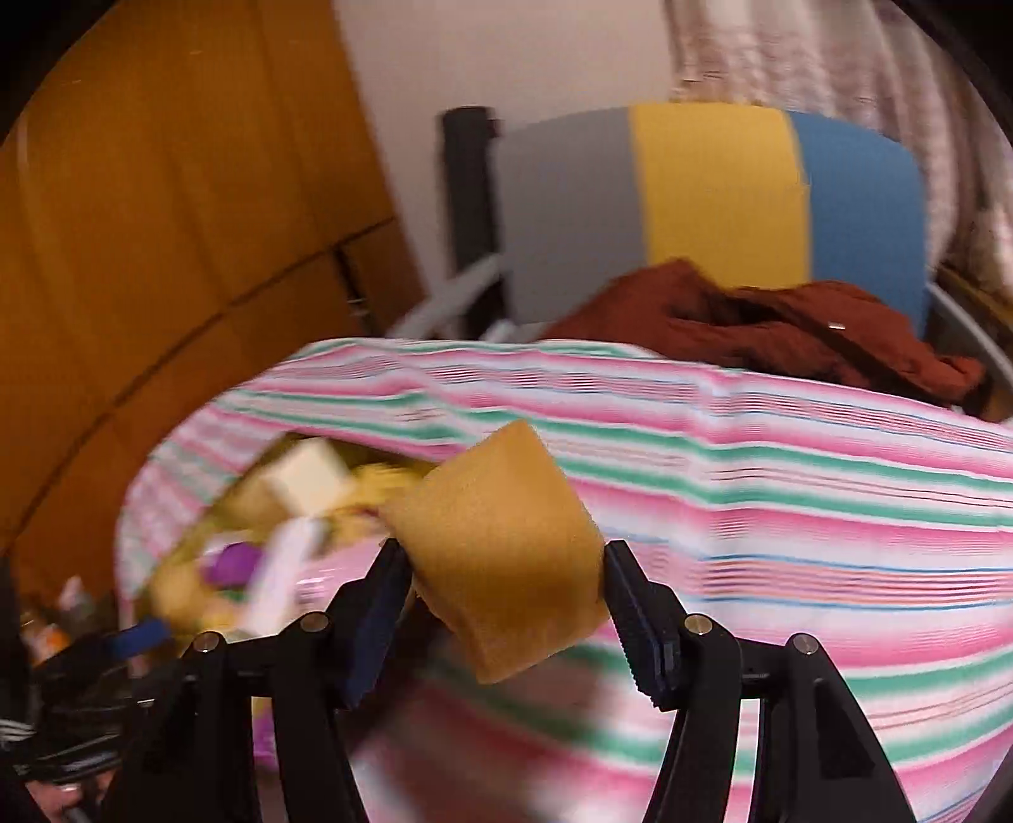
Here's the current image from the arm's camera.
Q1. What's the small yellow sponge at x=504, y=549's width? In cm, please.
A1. 5.4 centimeters

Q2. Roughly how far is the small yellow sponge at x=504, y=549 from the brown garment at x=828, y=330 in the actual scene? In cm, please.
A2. 50.0 centimeters

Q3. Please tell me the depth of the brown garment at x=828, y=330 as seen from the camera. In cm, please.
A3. 34.4 centimeters

